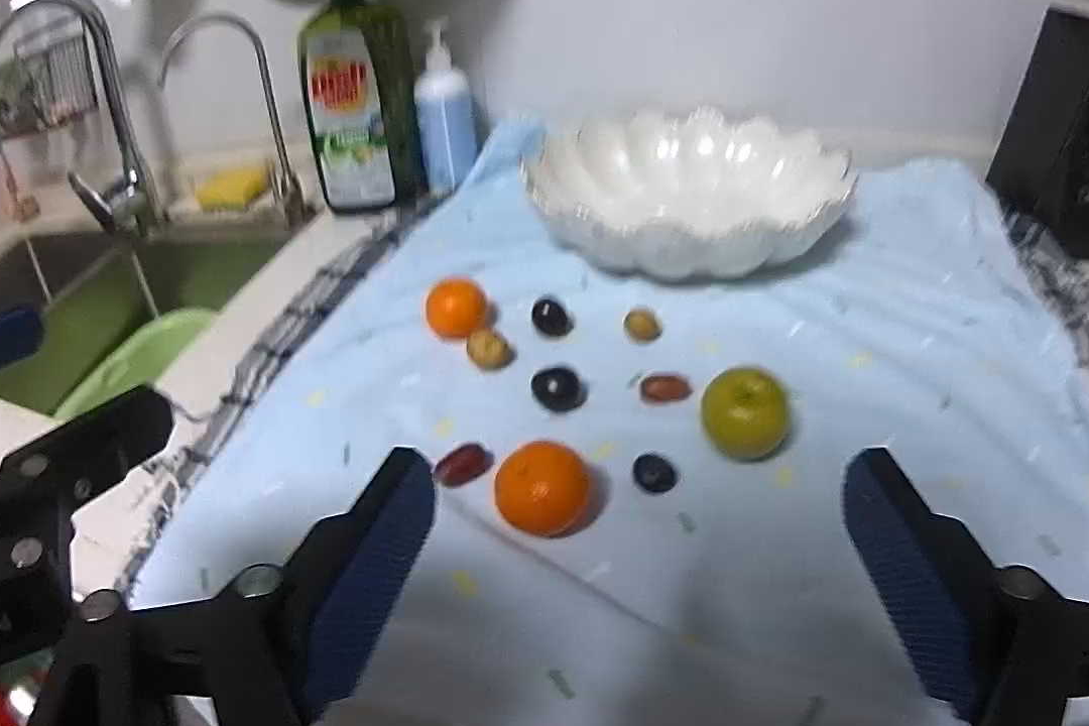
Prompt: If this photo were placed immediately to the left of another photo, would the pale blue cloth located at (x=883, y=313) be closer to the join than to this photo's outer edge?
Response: yes

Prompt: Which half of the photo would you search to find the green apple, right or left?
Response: right

